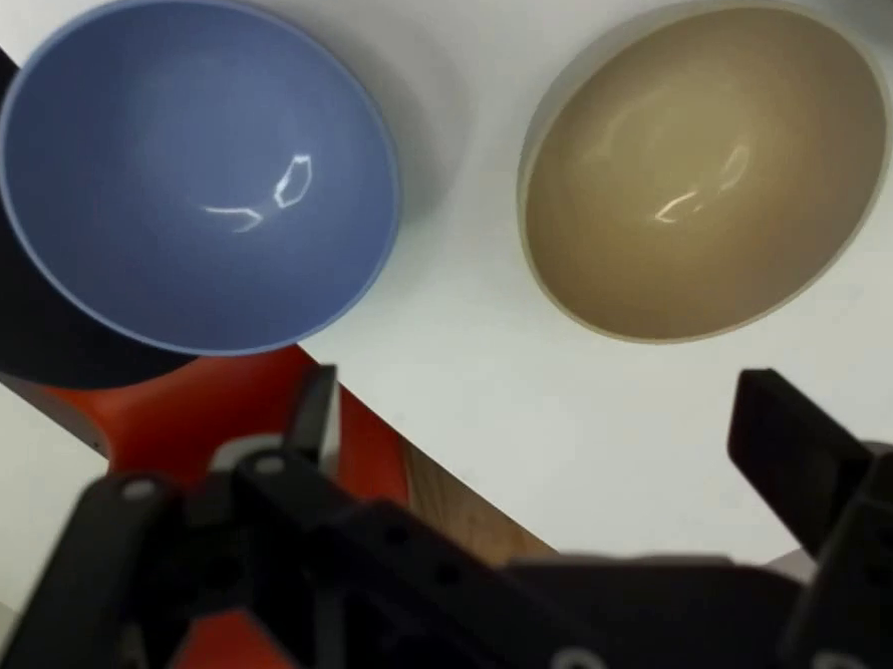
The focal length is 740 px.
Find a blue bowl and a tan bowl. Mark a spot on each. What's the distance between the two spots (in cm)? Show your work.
Blue bowl: at (200, 171), depth ≈ 34.5 cm
Tan bowl: at (707, 153), depth ≈ 34.6 cm
Difference across the image ≈ 23.9 cm
Depth difference = 34.6 − 34.5 = 0.1 cm
Straight-line distance = √(difference across the image² + depth difference²) = √(23.9² + 0.1²) = 23.9 cm
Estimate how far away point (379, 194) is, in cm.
30.5
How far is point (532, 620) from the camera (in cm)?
7.4
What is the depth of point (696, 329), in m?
0.345
